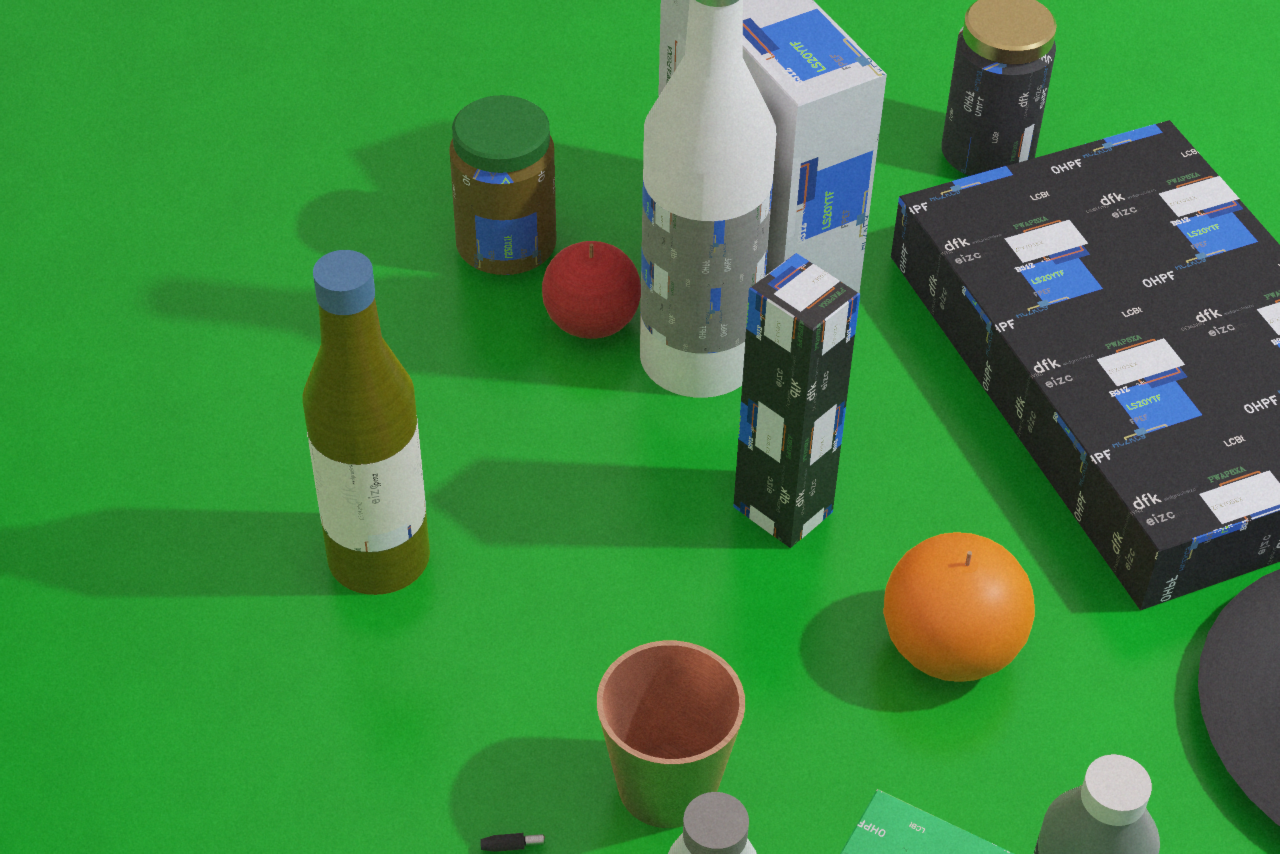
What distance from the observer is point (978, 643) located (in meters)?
1.151

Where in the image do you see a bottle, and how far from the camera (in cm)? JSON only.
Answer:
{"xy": [363, 437], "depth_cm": 113.4}

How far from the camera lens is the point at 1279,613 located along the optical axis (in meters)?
1.221

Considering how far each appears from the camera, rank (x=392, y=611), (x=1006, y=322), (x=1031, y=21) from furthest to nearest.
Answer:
1. (x=1031, y=21)
2. (x=1006, y=322)
3. (x=392, y=611)

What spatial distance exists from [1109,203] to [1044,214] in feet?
0.147

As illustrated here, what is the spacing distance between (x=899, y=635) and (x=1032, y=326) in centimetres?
24.3

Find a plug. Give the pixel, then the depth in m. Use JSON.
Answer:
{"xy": [510, 842], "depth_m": 1.120}

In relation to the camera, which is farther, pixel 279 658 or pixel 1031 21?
pixel 1031 21

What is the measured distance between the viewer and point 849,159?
1.274 meters

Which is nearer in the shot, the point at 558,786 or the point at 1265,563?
the point at 558,786

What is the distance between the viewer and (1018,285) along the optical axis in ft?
4.370

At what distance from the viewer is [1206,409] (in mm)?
1265

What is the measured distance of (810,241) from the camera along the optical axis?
1309mm

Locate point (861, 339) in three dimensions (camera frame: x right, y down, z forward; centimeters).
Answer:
(14.2, -5.6, 137.7)

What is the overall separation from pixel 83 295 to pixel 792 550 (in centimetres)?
49.7

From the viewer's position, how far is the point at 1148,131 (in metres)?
1.431

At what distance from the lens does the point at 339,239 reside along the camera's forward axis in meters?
1.433

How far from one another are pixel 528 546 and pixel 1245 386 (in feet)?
1.434

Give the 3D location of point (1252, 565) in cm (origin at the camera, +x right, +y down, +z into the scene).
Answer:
(35.7, 8.1, 124.9)
